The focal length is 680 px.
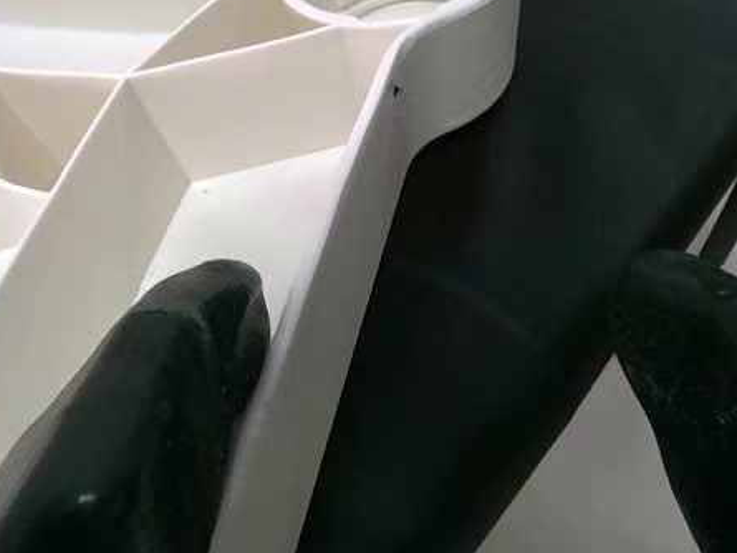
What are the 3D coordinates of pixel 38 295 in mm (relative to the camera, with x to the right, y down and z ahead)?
(-57, 3, 118)

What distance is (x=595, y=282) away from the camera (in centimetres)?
12.7

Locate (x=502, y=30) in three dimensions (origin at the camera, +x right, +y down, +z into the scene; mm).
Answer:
(27, -50, 134)

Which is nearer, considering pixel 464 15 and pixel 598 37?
pixel 464 15

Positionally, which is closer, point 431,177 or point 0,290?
point 0,290

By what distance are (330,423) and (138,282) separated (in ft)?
0.187

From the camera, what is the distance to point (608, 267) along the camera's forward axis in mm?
128

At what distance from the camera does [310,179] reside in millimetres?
152

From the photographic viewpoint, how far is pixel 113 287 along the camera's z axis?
0.137 m

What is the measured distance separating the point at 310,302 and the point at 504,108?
0.085m

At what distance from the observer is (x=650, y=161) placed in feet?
0.460

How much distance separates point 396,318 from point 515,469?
34mm

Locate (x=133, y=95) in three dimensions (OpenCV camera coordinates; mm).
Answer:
(-51, -39, 143)

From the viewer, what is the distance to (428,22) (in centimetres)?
12.4

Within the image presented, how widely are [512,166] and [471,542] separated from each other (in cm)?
7.7

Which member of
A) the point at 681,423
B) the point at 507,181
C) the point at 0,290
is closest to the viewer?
the point at 681,423

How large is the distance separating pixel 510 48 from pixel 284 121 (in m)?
0.052

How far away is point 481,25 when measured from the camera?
0.128 m

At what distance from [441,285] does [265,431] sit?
5.6 centimetres

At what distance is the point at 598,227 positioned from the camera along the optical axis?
13.3 centimetres

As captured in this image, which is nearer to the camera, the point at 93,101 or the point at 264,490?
the point at 264,490

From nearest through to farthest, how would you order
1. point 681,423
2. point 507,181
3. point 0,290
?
point 681,423
point 0,290
point 507,181

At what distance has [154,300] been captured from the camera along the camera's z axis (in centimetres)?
8.3
